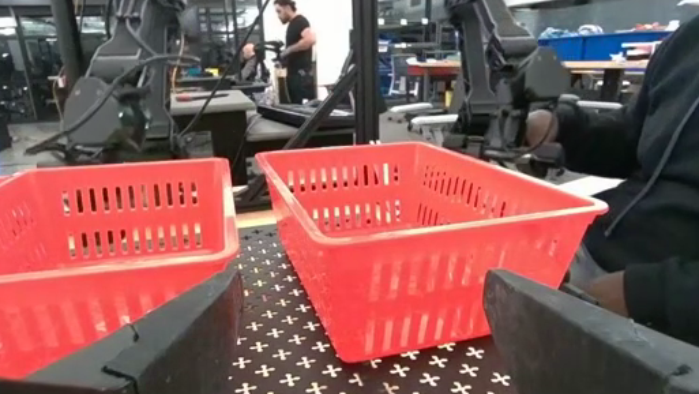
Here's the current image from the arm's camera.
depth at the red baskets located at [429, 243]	15.2 centimetres
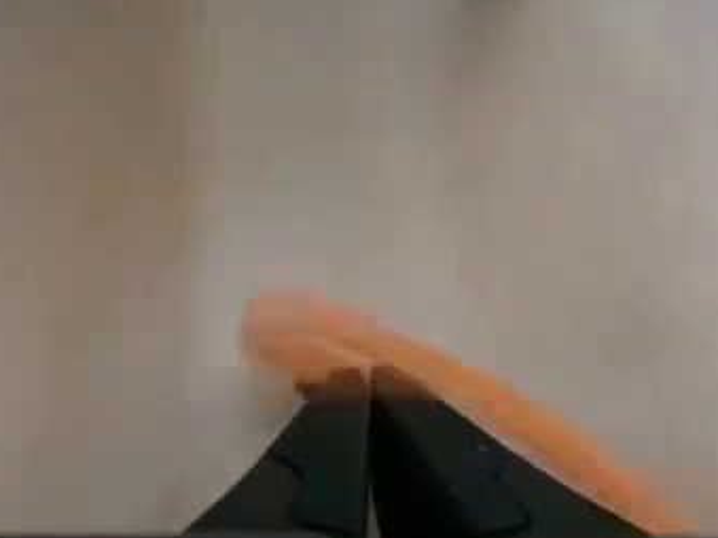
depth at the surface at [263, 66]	12.2 centimetres
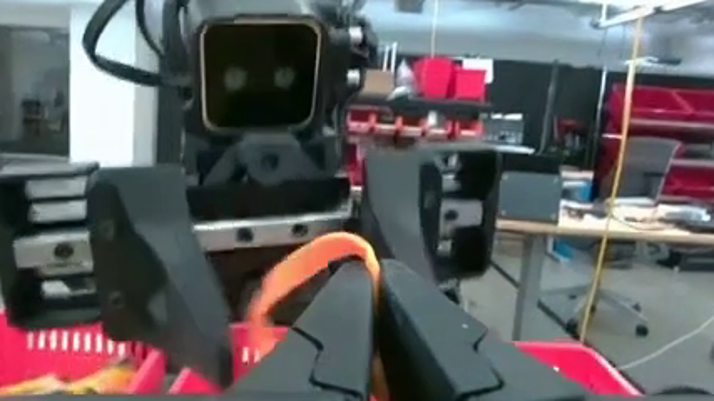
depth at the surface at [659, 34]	490.5 centimetres
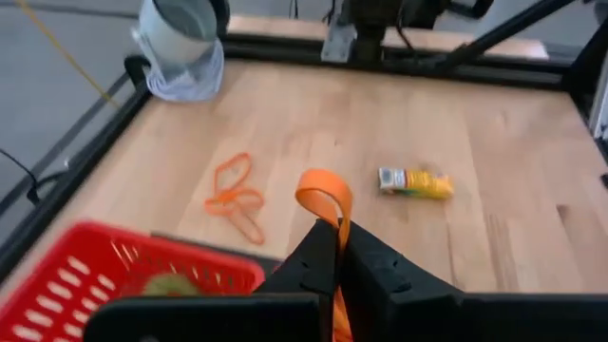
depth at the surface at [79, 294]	17.0 centimetres
